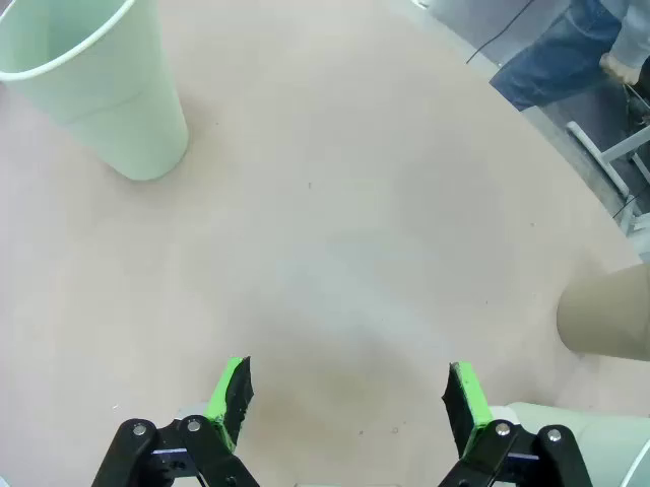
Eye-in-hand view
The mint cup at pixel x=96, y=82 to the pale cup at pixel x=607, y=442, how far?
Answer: Close to 30.8 centimetres.
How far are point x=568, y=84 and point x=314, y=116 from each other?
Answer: roughly 82.2 centimetres
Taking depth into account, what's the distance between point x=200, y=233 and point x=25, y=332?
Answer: Roughly 17.8 centimetres in a straight line.
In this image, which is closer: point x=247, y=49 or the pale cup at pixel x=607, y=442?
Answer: The pale cup at pixel x=607, y=442 sits closer.
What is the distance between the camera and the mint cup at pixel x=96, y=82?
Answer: It's roughly 12.3 centimetres from the lens.
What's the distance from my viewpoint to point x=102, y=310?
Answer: It's roughly 23.7 centimetres from the lens.
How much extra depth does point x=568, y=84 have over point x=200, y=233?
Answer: That's about 44.6 centimetres.
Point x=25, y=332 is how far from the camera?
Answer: 22.4 centimetres from the camera.
